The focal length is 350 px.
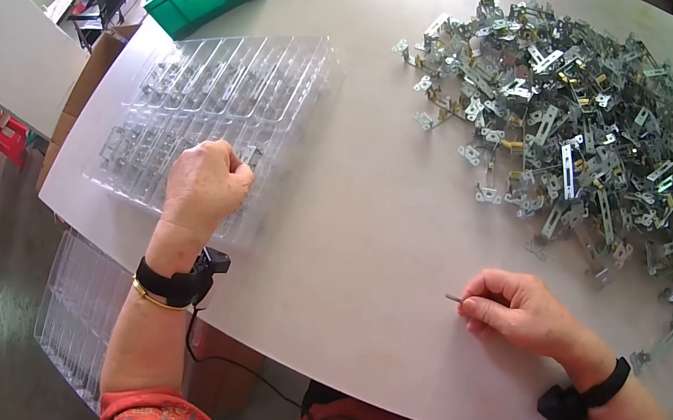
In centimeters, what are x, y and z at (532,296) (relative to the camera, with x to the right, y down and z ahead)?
(19.4, 8.5, 29.3)

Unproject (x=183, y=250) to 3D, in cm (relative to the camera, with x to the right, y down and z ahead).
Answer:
(-14.0, 3.8, 29.4)

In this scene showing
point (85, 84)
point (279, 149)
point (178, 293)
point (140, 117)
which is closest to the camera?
point (178, 293)

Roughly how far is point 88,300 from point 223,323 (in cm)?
43.7

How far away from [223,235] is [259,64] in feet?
1.02

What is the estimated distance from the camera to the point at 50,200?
2.235ft

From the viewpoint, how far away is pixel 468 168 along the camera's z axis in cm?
44.0

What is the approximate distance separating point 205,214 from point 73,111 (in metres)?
1.79

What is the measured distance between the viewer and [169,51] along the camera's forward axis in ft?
2.08

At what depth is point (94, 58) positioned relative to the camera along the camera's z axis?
1426mm

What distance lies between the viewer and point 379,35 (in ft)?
1.88

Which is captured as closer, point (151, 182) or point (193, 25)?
point (151, 182)

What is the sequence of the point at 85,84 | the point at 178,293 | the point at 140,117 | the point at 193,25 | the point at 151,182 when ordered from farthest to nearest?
the point at 85,84, the point at 193,25, the point at 140,117, the point at 151,182, the point at 178,293

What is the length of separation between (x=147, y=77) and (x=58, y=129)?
1384 millimetres

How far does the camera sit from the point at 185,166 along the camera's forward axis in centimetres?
32.2

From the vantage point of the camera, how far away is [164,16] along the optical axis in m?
0.67

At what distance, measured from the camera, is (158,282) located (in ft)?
0.97

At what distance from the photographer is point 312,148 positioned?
0.51 metres

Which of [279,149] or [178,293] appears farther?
[279,149]

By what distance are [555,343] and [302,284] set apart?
12.29 inches

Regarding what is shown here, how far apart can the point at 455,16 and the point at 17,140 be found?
13.047 feet

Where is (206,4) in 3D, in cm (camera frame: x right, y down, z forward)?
(-30.5, -49.9, 68.3)
